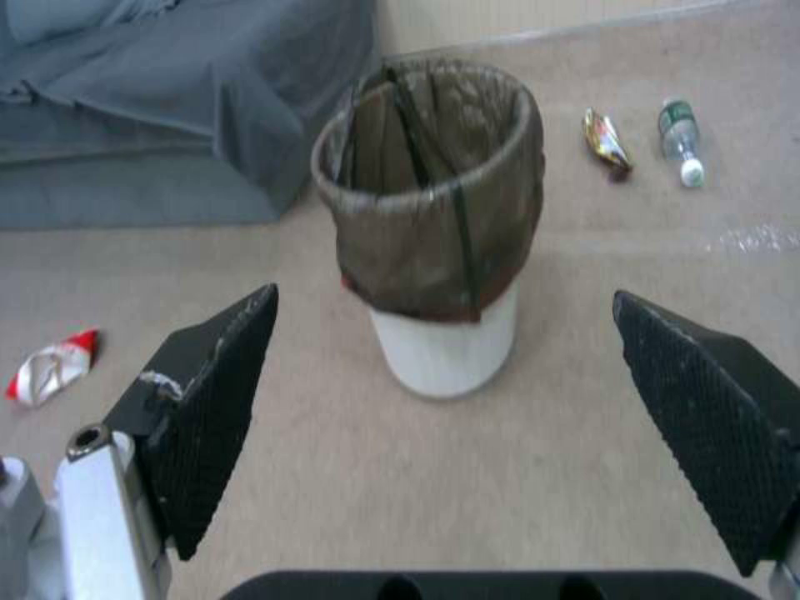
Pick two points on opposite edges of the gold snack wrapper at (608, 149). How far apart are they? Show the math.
Physical size ~ 16.1 cm
Opposite edges: (588, 108), (623, 178)
Size in pixels = sqrt((623 - 588)**2 + (178 - 108)**2) = 78 px
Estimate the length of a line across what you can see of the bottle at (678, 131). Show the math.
Physical size ~ 14.9 cm
Opposite edges: (674, 99), (687, 186)
Size in pixels = sqrt((687 - 674)**2 + (186 - 99)**2) = 88 px
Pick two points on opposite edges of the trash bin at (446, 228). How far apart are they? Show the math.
Physical size ~ 21.8 cm
Opposite edges: (337, 228), (535, 228)
Size in pixels = 535 - 337 = 198 px
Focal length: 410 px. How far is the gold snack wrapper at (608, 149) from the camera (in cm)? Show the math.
Distance = focal length * physical size / size in pixels = 410 * 16.1 / 78 = 84.6 cm
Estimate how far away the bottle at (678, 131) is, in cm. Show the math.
Distance = focal length * physical size / size in pixels = 410 * 14.9 / 88 = 69.4 cm
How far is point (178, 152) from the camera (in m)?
0.928
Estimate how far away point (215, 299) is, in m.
0.832
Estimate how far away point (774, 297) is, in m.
0.537
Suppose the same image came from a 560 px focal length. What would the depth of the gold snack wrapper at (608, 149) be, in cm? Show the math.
Distance = focal length * physical size / size in pixels = 560 * 16.1 / 78 = 115.6 cm
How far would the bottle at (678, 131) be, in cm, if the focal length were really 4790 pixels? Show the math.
Distance = focal length * physical size / size in pixels = 4790 * 14.9 / 88 = 811.0 cm
